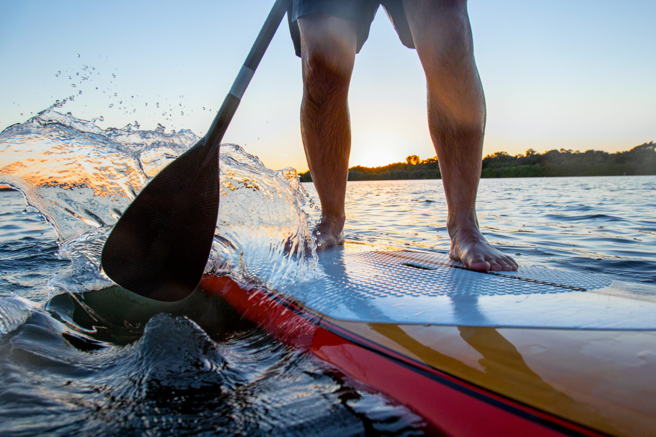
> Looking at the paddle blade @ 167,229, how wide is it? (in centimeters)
~20.5 cm.
